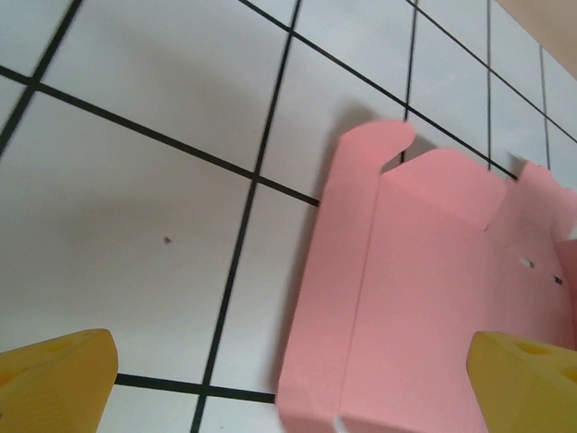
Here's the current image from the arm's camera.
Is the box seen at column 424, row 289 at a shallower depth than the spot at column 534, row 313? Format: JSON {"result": true}
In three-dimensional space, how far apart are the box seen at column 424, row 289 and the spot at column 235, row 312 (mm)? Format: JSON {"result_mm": 129}
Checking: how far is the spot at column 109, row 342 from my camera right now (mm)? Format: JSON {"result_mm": 93}
